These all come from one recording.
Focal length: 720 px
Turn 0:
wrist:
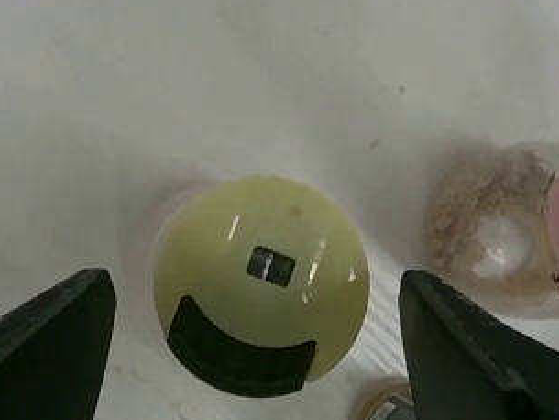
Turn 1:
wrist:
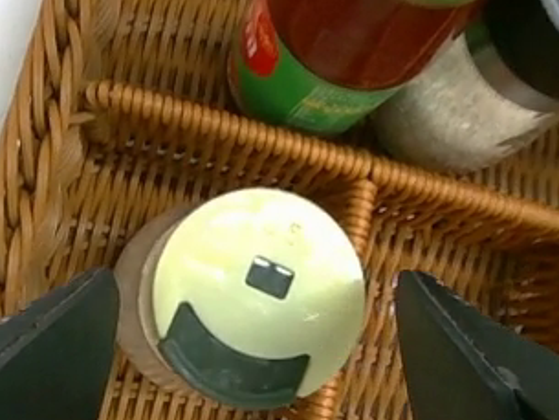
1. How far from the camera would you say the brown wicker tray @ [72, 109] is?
20.7 cm
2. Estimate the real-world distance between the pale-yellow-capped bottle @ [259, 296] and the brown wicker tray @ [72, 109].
9.2 cm
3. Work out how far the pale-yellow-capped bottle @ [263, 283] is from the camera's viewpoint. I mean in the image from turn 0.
15.0 cm
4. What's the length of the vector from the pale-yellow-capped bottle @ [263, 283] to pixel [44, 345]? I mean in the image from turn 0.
5.4 cm
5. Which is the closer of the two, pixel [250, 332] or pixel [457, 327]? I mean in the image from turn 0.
Pixel [457, 327]
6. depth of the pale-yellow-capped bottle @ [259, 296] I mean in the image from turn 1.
15.2 cm
